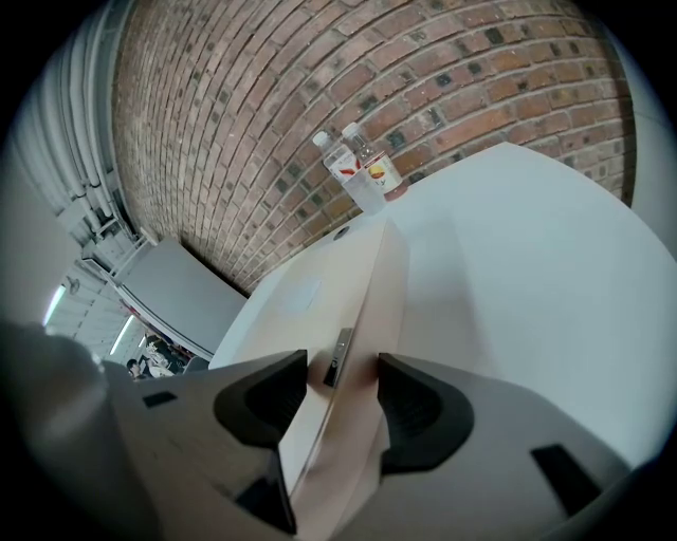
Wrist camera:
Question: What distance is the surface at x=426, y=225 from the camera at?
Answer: The camera is separated from the surface at x=426, y=225 by 22.3 cm.

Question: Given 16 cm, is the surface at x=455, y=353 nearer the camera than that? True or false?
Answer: true

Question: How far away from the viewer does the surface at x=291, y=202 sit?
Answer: The distance from the camera to the surface at x=291, y=202 comes out to 52.2 cm.

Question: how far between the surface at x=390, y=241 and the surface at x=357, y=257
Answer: The 3D distance between the surface at x=390, y=241 and the surface at x=357, y=257 comes to 3.7 cm.

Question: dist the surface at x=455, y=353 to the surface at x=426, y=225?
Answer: The distance of the surface at x=455, y=353 from the surface at x=426, y=225 is about 18.8 cm.

